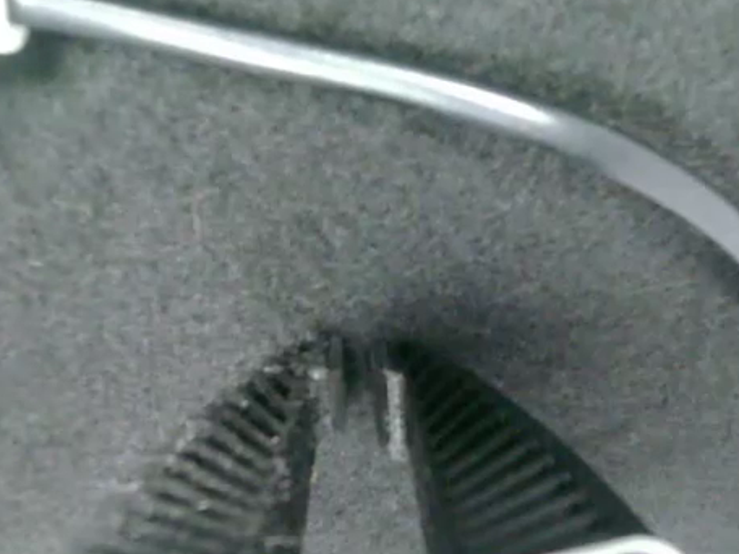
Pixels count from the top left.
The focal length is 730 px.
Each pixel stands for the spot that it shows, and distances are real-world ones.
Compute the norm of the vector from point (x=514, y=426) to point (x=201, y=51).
approx. 6.8 cm
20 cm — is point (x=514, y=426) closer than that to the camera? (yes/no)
yes
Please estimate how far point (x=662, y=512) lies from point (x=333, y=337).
approx. 7.8 cm
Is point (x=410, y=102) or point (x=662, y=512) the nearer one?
point (x=410, y=102)
